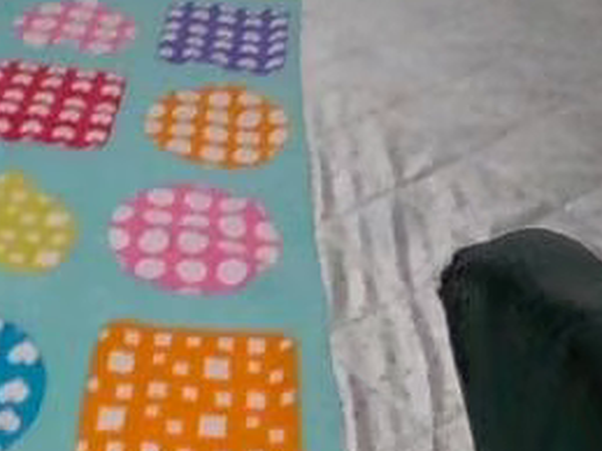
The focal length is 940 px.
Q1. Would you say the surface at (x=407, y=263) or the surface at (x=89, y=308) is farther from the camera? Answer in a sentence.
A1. In terms of distance to the camera, between the surface at (x=407, y=263) and the surface at (x=89, y=308) the larger belongs to the surface at (x=407, y=263).

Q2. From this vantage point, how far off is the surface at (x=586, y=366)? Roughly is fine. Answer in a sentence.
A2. The z-distance from the camera to the surface at (x=586, y=366) is 79 millimeters.

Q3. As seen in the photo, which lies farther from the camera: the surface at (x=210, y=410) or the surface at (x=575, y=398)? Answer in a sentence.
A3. Given the surface at (x=210, y=410) and the surface at (x=575, y=398), the farther one from the lens is the surface at (x=210, y=410).

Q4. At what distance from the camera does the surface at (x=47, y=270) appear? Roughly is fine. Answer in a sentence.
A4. In this image, the depth of the surface at (x=47, y=270) is roughly 653 millimeters.

